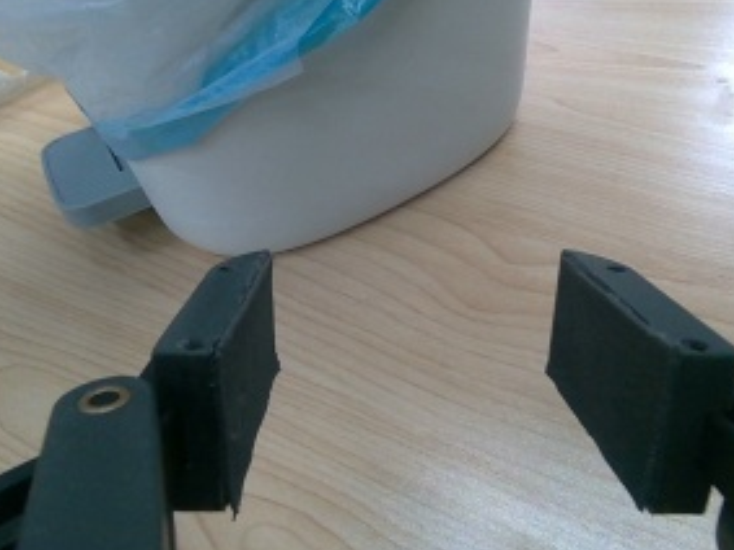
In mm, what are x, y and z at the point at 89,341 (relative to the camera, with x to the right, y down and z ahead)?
(-101, 24, 204)

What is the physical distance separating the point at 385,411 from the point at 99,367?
102 millimetres

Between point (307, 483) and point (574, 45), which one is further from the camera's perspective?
point (574, 45)

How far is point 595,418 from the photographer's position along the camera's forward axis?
91 millimetres

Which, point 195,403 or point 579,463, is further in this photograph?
point 579,463

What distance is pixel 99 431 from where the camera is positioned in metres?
0.06

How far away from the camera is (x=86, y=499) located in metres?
0.05

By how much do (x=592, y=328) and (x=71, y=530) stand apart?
76 mm

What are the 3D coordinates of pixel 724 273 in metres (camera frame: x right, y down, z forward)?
(0.118, 0.000, 0.185)

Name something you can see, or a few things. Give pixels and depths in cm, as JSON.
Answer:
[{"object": "blue-edged liner", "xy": [203, 29], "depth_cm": 14.6}]

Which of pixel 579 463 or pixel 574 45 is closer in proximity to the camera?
pixel 579 463

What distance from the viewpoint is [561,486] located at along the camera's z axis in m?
0.15

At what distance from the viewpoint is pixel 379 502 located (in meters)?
0.15

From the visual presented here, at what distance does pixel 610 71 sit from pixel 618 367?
0.24 metres

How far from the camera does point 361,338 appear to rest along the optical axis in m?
0.19

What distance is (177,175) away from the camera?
0.619 feet

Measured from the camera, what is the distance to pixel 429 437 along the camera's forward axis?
161mm

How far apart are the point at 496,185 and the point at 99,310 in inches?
6.49
